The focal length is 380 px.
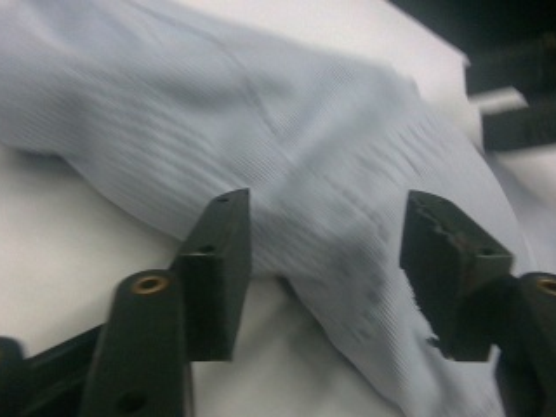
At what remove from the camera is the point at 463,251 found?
0.240ft

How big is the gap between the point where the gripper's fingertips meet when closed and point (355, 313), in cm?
3.8

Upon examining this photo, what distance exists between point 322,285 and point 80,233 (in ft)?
0.345

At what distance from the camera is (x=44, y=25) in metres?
0.129

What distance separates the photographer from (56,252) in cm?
15.6

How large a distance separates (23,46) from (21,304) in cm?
9.0

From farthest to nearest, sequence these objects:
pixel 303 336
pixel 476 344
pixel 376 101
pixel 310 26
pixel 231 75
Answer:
pixel 310 26
pixel 303 336
pixel 376 101
pixel 231 75
pixel 476 344

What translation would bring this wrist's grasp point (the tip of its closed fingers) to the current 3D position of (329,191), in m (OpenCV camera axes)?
(0.002, -0.012, 0.012)

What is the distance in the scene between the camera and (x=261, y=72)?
0.122 m

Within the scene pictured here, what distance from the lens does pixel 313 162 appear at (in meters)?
0.126

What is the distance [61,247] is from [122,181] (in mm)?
49

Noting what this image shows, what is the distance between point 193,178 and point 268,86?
0.126 feet

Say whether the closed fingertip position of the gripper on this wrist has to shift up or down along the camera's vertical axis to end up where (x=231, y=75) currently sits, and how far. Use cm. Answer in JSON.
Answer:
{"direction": "up", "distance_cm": 4.8}

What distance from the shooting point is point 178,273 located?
75mm

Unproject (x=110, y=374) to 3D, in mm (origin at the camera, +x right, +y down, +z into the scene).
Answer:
(-23, 23, 53)

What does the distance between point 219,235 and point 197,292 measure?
0.013 meters

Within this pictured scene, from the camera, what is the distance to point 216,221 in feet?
0.281

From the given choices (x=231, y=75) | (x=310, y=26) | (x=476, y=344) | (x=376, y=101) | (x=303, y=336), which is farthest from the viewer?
(x=310, y=26)

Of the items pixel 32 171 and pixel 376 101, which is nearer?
pixel 376 101

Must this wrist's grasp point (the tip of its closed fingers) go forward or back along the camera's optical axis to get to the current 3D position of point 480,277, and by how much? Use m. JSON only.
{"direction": "back", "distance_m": 0.041}

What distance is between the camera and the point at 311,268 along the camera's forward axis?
0.441 ft

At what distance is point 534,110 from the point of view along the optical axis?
0.169 meters

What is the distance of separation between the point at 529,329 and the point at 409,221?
0.040m

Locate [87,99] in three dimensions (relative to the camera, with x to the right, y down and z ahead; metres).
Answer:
(-0.061, -0.035, 0.124)

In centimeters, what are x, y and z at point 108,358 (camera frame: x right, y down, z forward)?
(-2.5, 2.2, 5.5)

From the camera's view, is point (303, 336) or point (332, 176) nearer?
point (332, 176)
